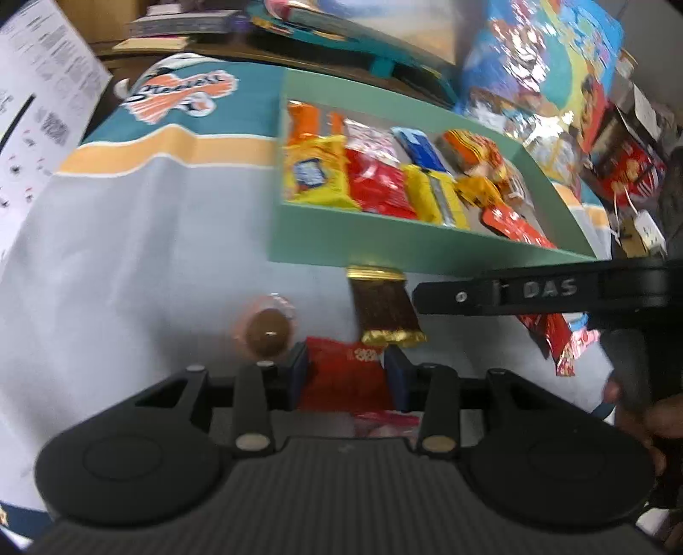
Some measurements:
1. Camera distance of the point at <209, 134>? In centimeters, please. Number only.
28.3
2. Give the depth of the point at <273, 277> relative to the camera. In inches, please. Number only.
8.5
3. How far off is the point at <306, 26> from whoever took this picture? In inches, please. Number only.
15.8
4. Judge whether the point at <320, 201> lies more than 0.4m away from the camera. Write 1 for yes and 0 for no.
0
